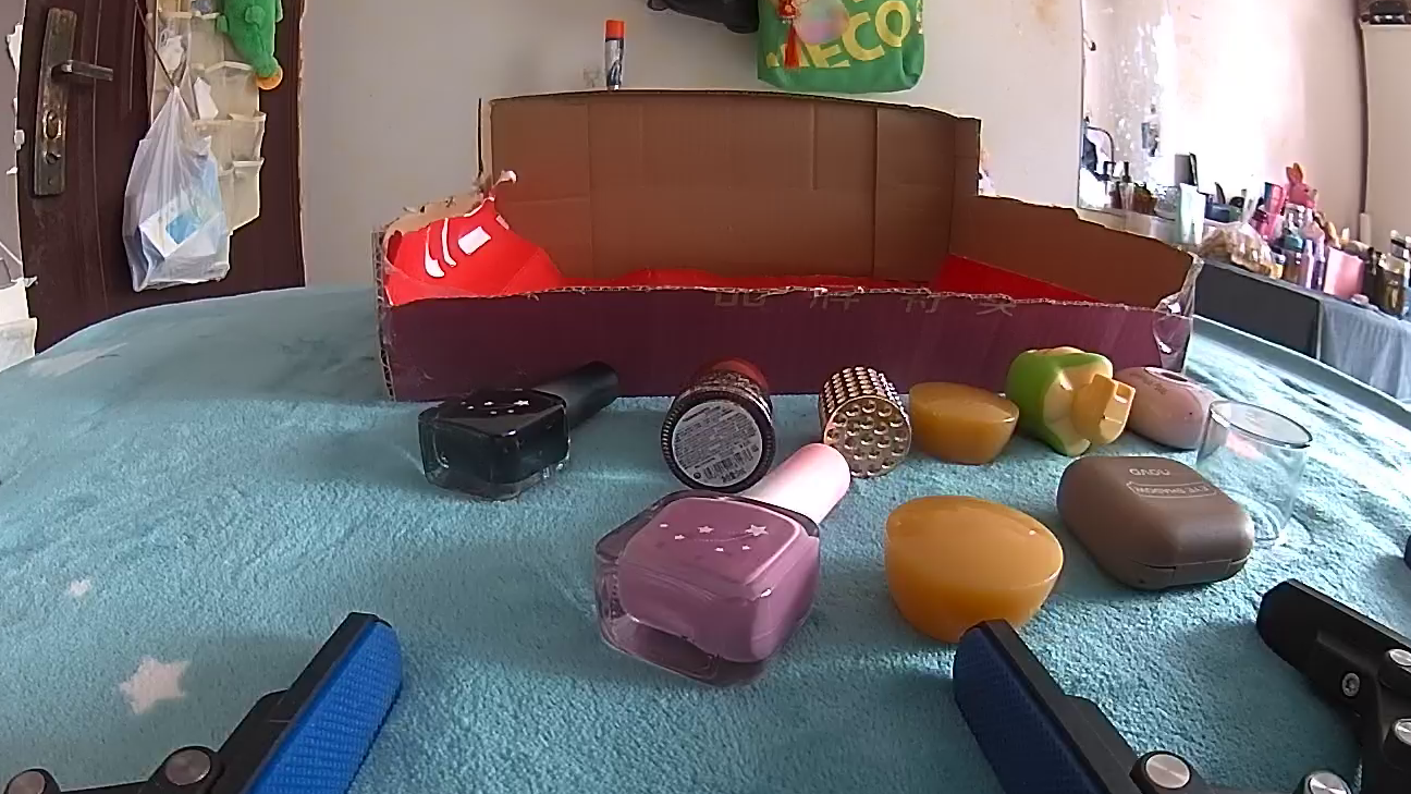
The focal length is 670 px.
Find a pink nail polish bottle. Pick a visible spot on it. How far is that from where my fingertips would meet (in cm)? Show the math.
Where the fingertips would meet: at (672, 608), depth ~ 13.1 cm
Pink nail polish bottle: at (707, 581), depth ~ 10.9 cm
Ahead = object depth - fingertip depth = 10.9 - 13.1 = -2.2 cm
Right of the fingertips ~ 0.6 cm
Down from the fingertips ~ -1.0 cm
Total distance = sqrt(ahead**2 + right**2 + down**2) = sqrt((-2.2)**2 + 0.6**2 + (-1.0)**2) = 2.5 cm
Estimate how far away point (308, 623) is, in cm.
11.5
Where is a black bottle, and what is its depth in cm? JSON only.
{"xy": [494, 442], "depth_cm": 16.4}
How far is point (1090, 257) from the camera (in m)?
0.319
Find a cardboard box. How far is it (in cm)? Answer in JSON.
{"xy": [743, 192], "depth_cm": 46.0}
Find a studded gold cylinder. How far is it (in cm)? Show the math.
Position in the image: (863, 418)
Edges: (823, 437), (902, 405)
Span in the image = sqrt((902 - 823)**2 + (437 - 405)**2) = 85 px
True span ~ 2.4 cm
Distance from the camera = focal length * true span / span in the image = 670 * 2.4 / 85 = 18.9 cm
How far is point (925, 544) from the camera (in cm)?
12.0
